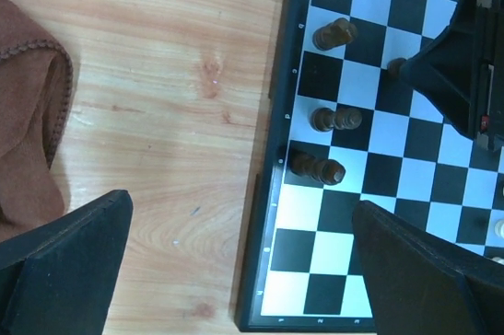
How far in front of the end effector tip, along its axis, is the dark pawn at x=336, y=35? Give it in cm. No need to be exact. 14
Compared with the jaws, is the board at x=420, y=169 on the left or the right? right
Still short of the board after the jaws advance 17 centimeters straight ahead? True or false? false
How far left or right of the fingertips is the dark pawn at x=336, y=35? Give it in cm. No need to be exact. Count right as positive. +6
